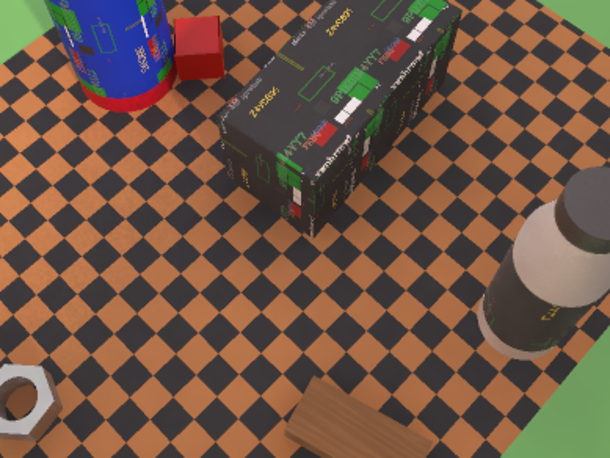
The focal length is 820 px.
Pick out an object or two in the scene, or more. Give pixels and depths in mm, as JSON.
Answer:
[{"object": "block", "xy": [358, 439], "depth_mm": 383}, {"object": "nut", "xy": [2, 392], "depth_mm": 400}, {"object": "cube", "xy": [198, 47], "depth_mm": 463}]

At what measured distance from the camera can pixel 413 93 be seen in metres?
0.44

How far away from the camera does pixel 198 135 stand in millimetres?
471

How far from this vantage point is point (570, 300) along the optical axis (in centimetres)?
33.6

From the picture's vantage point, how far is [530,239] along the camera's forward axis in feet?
1.09

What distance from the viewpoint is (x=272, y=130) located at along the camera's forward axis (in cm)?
39.3

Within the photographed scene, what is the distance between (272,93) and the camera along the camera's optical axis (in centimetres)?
40.2

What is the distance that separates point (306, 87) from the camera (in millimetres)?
403

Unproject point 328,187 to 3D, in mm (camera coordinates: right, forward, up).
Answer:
(12, 407, 21)

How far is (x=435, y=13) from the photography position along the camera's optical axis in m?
0.42

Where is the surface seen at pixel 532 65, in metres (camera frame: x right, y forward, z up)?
(0.137, 0.491, 0.099)
